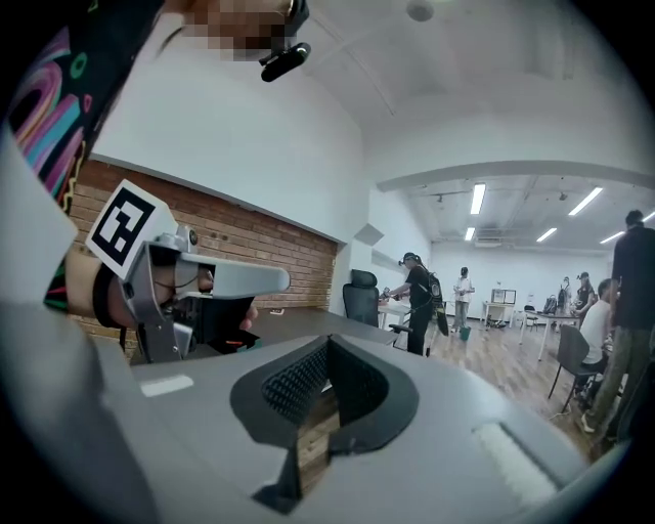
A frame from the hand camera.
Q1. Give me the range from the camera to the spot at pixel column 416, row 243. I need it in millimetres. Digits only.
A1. 3455

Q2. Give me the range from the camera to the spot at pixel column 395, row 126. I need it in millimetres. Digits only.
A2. 1429

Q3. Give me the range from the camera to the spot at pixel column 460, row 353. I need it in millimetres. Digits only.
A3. 2052

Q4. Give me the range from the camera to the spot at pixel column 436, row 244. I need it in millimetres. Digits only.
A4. 4498

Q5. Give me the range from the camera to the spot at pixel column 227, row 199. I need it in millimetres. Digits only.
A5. 788

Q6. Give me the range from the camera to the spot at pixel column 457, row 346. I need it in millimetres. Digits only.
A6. 2383

